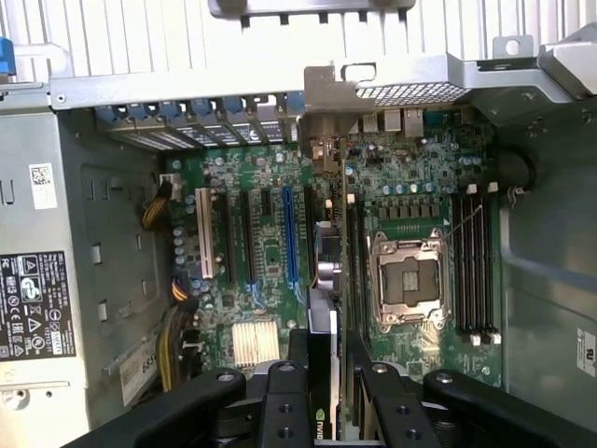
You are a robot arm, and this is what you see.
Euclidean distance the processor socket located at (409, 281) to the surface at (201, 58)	11.9 inches
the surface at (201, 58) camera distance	14.4 inches
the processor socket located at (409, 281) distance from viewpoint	14.3 inches
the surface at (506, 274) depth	14.1 inches
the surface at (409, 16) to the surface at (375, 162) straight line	6.0 inches
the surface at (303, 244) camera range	14.2 inches
